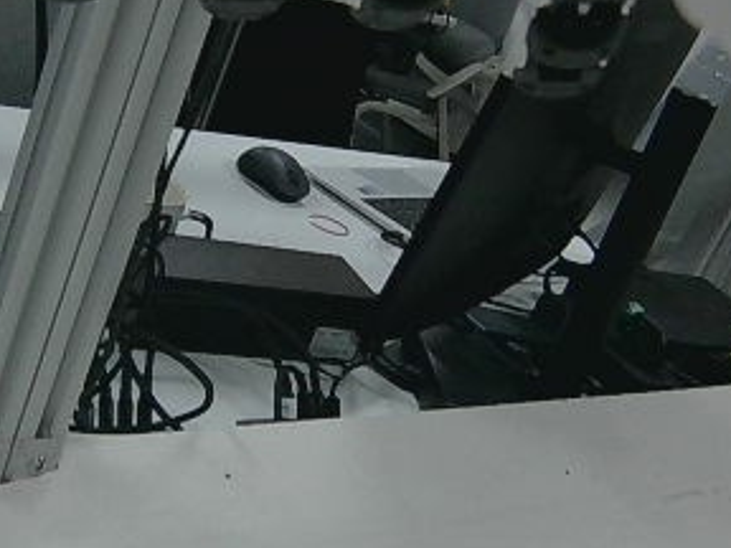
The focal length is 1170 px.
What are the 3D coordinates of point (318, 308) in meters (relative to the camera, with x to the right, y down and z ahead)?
(-0.042, 0.030, 1.031)

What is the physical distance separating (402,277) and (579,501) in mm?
203

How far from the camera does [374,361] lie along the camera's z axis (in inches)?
42.54

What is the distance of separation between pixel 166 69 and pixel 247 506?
275 mm

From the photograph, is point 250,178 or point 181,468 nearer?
point 181,468

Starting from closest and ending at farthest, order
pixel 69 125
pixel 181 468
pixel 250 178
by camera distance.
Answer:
pixel 69 125 → pixel 181 468 → pixel 250 178

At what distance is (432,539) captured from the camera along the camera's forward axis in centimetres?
73.0

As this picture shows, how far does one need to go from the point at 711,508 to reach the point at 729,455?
0.124 meters

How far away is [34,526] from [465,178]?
0.414 metres

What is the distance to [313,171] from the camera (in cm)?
154.8

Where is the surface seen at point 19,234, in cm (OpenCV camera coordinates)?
(-16.2, -1.8, 54.1)

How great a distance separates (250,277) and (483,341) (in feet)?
0.941

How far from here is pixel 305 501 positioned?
2.322ft

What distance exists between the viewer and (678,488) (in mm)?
933

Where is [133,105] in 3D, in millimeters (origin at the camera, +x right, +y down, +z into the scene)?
(-105, -77, 525)

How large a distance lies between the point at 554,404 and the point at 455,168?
243 mm

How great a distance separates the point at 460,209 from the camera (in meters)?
0.886

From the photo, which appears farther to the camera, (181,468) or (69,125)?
(181,468)

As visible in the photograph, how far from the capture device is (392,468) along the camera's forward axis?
0.783 metres

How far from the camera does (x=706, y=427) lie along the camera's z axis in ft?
3.502

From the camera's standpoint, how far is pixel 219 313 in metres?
0.972

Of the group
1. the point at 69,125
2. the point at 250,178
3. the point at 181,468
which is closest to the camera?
the point at 69,125
